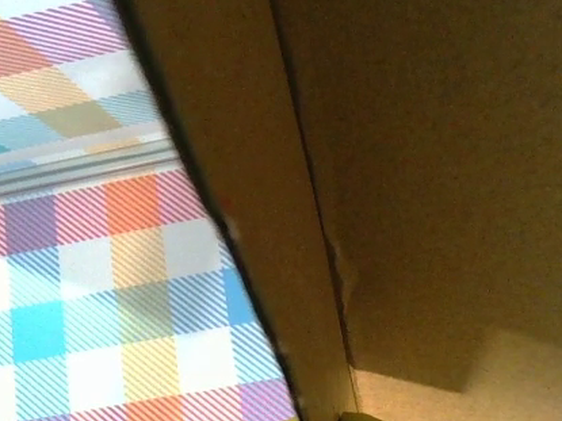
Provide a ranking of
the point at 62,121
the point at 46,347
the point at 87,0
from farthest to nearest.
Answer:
the point at 46,347
the point at 62,121
the point at 87,0

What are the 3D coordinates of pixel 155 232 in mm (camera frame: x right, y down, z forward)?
(-198, 35, 859)

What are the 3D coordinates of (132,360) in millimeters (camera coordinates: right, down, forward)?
(-226, 229, 815)

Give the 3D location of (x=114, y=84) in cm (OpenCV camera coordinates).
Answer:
(-20.7, -15.7, 69.3)

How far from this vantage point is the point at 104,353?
82.5 cm

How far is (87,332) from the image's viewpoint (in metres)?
0.84

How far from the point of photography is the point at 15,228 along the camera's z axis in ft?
2.95

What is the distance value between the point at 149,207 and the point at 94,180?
0.353ft

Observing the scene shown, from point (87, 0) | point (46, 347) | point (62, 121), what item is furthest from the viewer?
point (46, 347)

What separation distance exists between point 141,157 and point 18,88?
22.9cm

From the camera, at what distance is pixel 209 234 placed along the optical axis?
2.769ft

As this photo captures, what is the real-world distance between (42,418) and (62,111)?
461mm

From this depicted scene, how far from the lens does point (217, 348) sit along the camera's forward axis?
0.80m

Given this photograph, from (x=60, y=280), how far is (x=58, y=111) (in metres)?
0.28

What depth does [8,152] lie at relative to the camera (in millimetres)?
831

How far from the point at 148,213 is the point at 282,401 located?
0.36 meters

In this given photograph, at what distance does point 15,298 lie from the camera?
34.31 inches

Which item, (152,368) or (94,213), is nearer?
(152,368)

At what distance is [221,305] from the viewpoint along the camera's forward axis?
31.99 inches

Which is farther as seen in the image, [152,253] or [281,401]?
[152,253]

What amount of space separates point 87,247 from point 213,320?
0.24 meters

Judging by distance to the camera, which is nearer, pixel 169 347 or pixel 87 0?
pixel 87 0

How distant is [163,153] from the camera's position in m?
0.86
